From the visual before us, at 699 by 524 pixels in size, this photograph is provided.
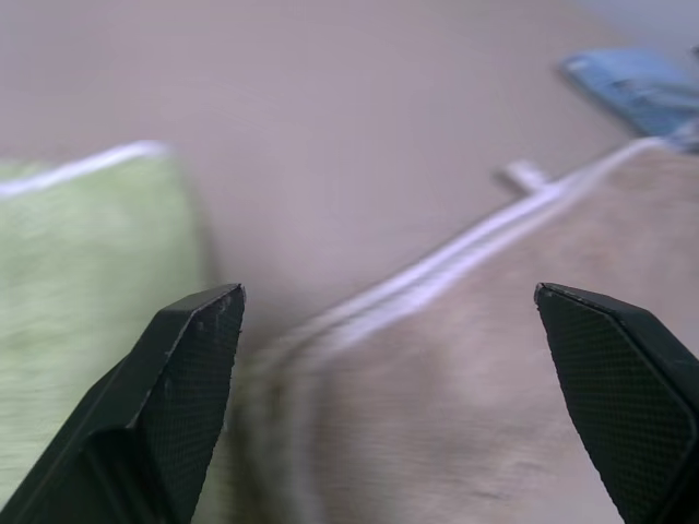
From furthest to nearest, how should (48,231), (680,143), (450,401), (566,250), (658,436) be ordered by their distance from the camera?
(680,143) > (566,250) > (450,401) > (48,231) > (658,436)

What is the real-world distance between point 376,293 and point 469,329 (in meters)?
0.05

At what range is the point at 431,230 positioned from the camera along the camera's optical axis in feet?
0.86

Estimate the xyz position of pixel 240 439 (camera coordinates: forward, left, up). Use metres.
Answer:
(0.157, 0.040, -0.065)

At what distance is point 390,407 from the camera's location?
18.1 centimetres

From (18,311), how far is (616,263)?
313mm

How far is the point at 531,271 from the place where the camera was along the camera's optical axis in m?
0.25

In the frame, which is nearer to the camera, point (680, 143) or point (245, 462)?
point (245, 462)

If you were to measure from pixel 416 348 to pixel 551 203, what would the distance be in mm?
164

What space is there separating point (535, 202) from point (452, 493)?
7.91 inches

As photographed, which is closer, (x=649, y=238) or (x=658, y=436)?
(x=658, y=436)

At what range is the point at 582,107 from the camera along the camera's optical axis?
1.453 ft

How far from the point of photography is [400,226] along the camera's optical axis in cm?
25.6

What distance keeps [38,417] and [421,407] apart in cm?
13.5

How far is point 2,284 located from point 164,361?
0.10 m

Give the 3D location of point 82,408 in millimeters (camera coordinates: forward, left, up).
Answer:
(60, 38, -21)

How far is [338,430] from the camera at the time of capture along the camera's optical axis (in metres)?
0.17

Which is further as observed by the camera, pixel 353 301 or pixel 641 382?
pixel 353 301

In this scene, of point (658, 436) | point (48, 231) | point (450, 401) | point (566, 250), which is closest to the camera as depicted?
point (658, 436)

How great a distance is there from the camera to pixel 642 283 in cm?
27.7

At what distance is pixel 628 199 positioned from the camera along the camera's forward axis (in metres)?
0.33

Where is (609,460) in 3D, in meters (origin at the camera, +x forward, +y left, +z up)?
(0.074, -0.045, -0.034)

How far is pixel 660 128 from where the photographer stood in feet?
1.36
